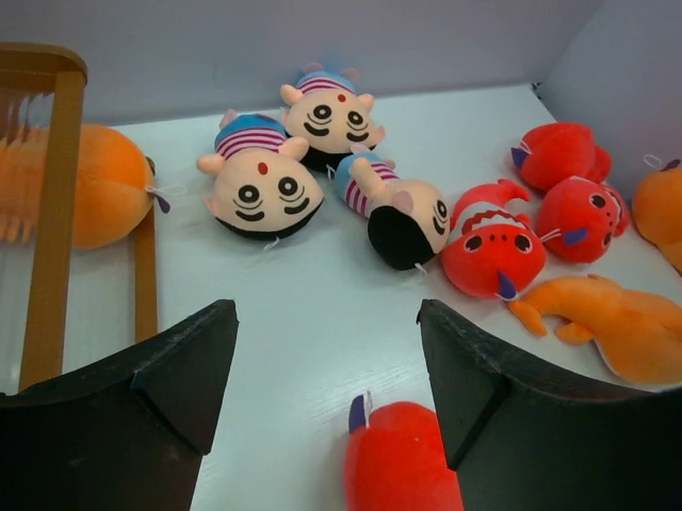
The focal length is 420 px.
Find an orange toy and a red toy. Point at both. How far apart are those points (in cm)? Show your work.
Orange toy: at (633, 325), depth: about 48.9 cm
Red toy: at (583, 213), depth: about 54.4 cm
Difference across the image: about 14.2 cm
Depth difference = 54.4 - 48.9 = 5.5 cm
Straight-line distance = sqrt(difference across the image^2 + depth difference^2) = sqrt(14.2^2 + 5.5^2) = 15.2 cm
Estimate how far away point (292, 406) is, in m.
0.427
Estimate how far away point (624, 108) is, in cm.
73.2
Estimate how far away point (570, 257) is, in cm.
58.4
